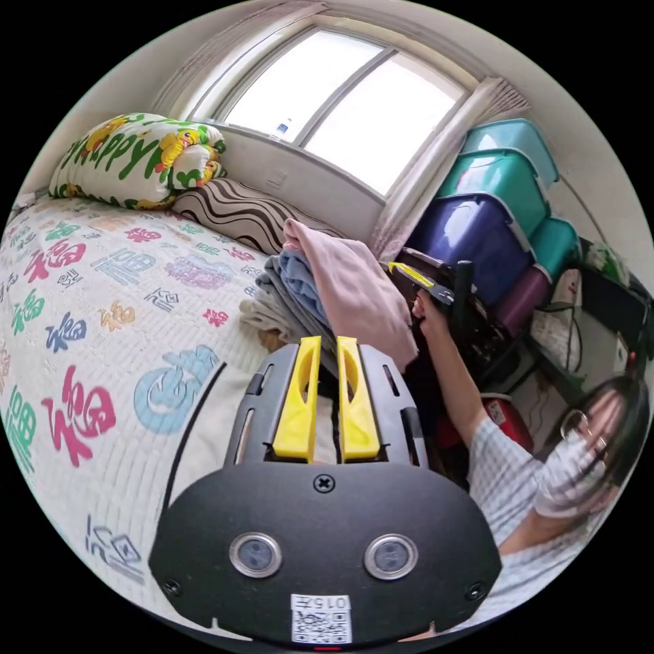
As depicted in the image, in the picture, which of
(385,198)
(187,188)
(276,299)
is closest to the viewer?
(276,299)

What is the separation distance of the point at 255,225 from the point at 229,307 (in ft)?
2.036

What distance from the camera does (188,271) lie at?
1.357 ft

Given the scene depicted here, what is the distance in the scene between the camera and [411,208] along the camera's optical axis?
880 millimetres

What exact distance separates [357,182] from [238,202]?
0.775m

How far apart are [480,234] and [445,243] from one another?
0.168 meters

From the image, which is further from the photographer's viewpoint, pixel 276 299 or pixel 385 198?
pixel 385 198

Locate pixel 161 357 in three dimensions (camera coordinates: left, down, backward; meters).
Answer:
(0.259, 0.038, -0.222)

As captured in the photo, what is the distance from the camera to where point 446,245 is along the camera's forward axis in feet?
2.305

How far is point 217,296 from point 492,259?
1022 millimetres

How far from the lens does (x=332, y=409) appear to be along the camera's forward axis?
31.7cm

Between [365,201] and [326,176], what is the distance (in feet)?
1.009

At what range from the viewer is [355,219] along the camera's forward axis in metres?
1.128

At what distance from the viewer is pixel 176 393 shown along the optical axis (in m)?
0.197

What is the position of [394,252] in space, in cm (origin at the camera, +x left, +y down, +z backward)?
(-33.4, -41.7, -91.9)

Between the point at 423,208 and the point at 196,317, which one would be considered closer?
the point at 196,317

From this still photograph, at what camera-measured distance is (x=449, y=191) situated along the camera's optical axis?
2.410ft

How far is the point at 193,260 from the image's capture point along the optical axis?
0.465m

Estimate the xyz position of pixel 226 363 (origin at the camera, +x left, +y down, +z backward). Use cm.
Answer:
(17.1, 5.1, -28.3)

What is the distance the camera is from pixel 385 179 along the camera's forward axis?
1.126m

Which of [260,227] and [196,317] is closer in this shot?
[196,317]

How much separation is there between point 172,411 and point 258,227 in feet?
2.910

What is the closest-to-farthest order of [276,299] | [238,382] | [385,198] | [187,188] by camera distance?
[238,382] → [276,299] → [187,188] → [385,198]
